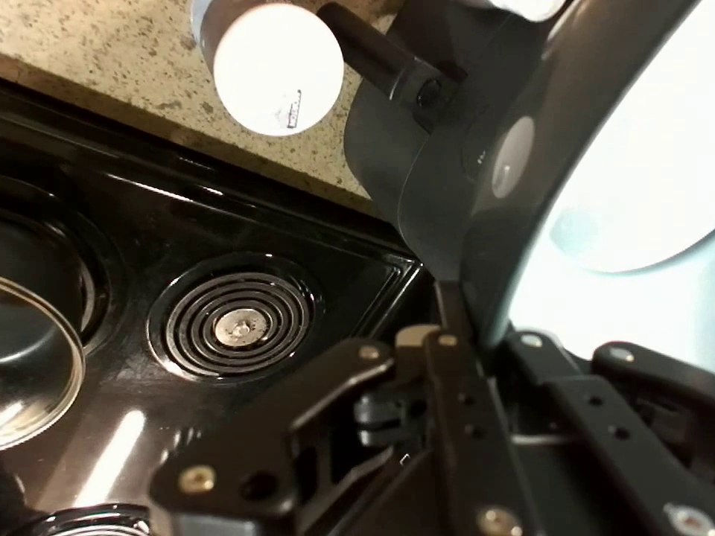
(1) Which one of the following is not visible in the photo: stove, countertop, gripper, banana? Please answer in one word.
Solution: Banana
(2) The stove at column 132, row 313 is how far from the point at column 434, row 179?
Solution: Between the point at column 434, row 179 and the stove at column 132, row 313, the distance is 330 mm.
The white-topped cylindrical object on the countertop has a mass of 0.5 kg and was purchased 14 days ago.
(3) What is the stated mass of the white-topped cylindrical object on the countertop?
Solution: 0.5 kg
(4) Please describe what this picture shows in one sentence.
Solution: The picture shows a wrist-level view of a black gripper over a kitchen area, with a glossy black coil-burner stove, a pot at the left edge, a speckled beige countertop, a white-topped cylindrical object, and a large dark object with a bright white interior close to the camera.
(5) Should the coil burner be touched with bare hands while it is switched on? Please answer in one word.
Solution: No
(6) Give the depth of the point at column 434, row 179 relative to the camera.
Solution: The point at column 434, row 179 lies at roughly 398 mm from the camera.
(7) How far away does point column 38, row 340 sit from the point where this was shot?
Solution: From the lens, point column 38, row 340 is about 496 mm away.
